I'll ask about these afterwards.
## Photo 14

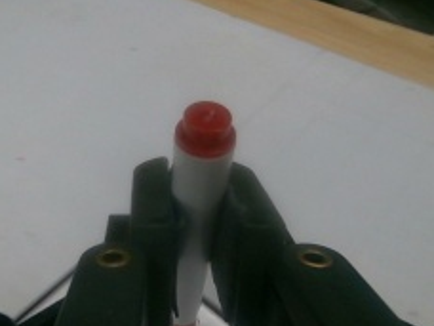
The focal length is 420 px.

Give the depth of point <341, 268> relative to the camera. 73 millimeters
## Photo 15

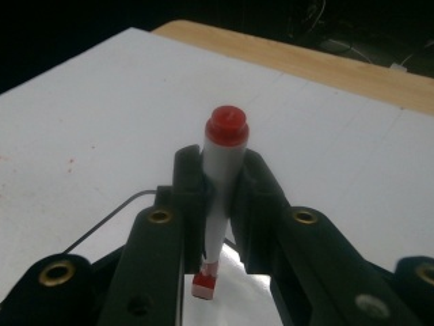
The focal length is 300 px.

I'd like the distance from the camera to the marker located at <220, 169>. 87 millimeters
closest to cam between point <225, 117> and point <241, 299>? point <225, 117>
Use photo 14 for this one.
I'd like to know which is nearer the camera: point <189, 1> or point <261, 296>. point <261, 296>
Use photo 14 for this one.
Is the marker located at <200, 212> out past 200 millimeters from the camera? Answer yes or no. no
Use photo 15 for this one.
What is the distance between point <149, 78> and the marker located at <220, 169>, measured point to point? 297 millimeters
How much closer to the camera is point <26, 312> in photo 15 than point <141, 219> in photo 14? 32 millimeters
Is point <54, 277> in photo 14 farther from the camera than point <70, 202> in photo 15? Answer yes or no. no
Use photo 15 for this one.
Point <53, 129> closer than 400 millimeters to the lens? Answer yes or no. yes
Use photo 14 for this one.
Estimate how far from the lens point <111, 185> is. 216 millimeters
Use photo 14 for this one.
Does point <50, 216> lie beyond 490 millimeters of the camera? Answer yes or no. no
